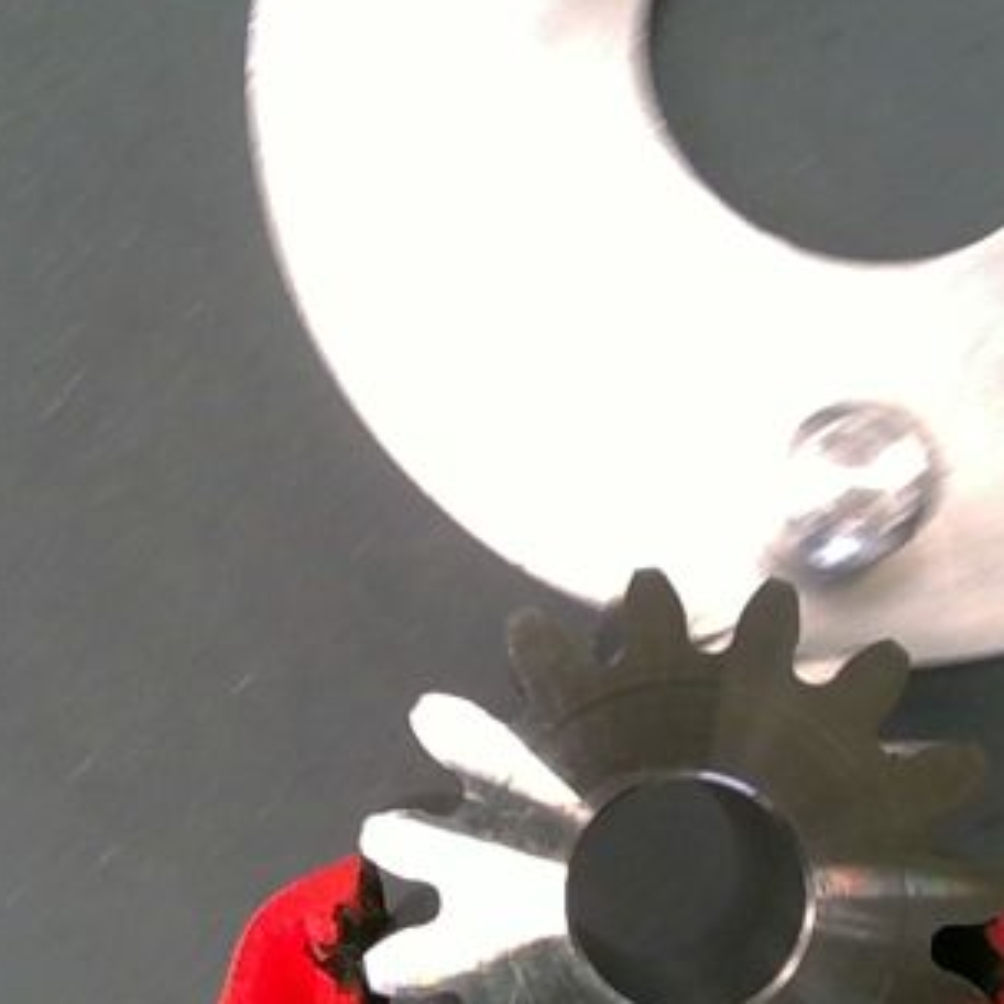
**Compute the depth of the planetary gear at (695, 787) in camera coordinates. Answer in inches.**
3.2 inches

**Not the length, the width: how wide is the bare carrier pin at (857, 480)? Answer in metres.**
0.016 metres

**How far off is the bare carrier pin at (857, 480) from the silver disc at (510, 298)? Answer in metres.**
0.042 metres

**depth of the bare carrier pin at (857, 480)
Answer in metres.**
0.135 metres

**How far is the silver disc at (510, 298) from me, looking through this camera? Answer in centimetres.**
13.9 centimetres

